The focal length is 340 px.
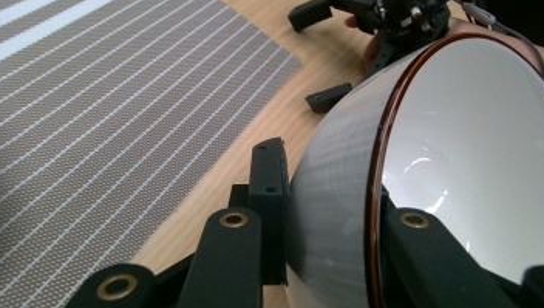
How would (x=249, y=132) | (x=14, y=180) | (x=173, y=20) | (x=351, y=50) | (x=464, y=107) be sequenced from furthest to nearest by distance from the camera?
(x=351, y=50) → (x=173, y=20) → (x=249, y=132) → (x=14, y=180) → (x=464, y=107)

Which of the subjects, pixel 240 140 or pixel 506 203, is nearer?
pixel 506 203

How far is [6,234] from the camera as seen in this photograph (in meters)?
0.18

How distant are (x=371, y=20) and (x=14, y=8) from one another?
276mm

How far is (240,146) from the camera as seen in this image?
10.13 inches

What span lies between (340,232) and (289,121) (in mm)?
214

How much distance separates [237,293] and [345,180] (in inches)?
1.44

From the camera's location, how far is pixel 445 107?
0.16 meters

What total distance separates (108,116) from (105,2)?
0.11 metres

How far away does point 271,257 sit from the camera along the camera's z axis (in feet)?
0.28

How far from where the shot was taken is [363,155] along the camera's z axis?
7.6 centimetres

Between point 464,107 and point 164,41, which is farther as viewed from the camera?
point 164,41

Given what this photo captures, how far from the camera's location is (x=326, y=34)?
34.9 centimetres

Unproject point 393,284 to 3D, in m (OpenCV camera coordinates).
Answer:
(0.026, 0.027, 0.071)

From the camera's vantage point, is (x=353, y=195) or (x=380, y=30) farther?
(x=380, y=30)

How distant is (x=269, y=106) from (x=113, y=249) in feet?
0.52

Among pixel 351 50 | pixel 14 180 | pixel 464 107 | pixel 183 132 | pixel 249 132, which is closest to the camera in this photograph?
pixel 464 107

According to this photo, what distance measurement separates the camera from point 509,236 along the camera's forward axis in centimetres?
17.0

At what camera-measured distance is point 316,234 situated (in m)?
0.08

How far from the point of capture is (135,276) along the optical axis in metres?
0.06

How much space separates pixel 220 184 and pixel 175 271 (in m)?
0.17

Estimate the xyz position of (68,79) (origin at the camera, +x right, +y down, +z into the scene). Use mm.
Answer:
(-141, -52, 231)

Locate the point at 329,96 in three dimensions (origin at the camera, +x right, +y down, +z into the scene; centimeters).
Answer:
(4.7, -4.6, 27.1)
